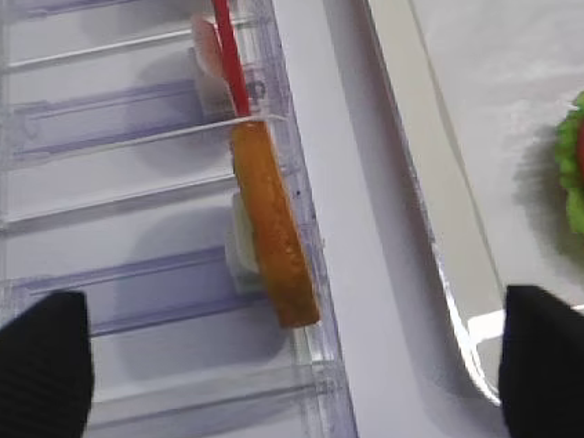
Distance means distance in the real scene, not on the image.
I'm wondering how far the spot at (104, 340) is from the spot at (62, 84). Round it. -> 0.17 m
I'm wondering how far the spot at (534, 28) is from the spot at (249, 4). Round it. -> 0.18 m
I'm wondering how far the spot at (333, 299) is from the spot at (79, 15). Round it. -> 0.25 m
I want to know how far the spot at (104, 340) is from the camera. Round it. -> 0.35 m
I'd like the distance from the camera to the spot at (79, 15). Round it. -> 0.44 m
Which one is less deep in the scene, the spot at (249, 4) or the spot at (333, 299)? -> The spot at (333, 299)
